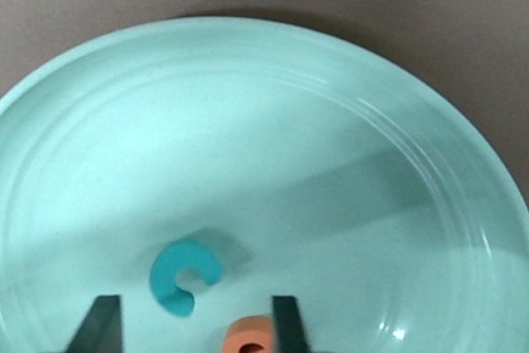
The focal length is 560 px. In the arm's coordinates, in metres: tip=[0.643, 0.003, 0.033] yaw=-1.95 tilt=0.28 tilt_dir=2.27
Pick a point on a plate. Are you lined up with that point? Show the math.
Plate: pixel (264, 141)
Going straight down, the gripper lands at: (210, 269)
Gap right in the image ≈ 0.018 m
Gap up in the image ≈ 0.047 m
Image right, in the arm's axes = (cos(yaw), sin(yaw)) = (cos(-1.95), sin(-1.95)) = (-0.370, -0.929)
Image up, in the arm's axes = (-sin(yaw), cos(yaw)) = (0.929, -0.370)
Move = gap right * image right + gap up * image up = 0.018 * (-0.370, -0.929) + 0.047 * (0.929, -0.370) = (0.037, -0.034) m
Target = tip + move = (0.643, 0.003) + (0.037, -0.034) = (0.680, -0.031) m
Distance to move = sqrt(0.037^2 + (-0.034)^2) = 0.050 m
Lined up (within 0.02 m)? 0.050 >= 0.02, so no
